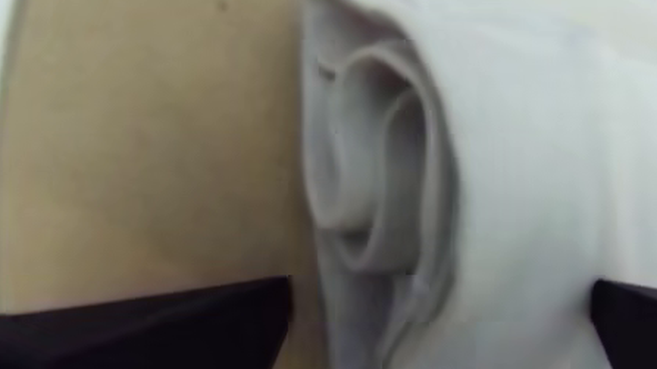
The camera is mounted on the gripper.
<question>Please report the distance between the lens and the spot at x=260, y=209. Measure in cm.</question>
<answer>12.6</answer>
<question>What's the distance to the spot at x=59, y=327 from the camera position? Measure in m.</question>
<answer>0.059</answer>
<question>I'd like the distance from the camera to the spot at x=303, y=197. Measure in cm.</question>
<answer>12.5</answer>
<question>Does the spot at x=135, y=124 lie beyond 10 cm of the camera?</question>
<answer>Yes</answer>
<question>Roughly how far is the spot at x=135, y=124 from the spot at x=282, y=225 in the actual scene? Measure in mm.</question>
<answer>47</answer>
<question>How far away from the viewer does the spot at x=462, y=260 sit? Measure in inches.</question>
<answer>4.0</answer>
